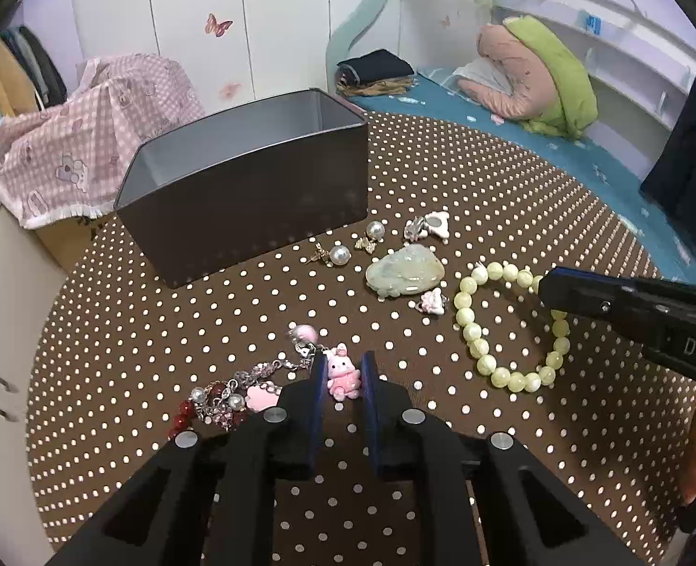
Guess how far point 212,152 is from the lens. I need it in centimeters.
19.3cm.
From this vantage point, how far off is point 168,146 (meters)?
0.171m.
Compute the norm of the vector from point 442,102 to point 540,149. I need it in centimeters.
49.2cm.
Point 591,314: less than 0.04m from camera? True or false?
False.
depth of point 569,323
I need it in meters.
0.138m.
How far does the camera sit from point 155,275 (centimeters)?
17.0cm.
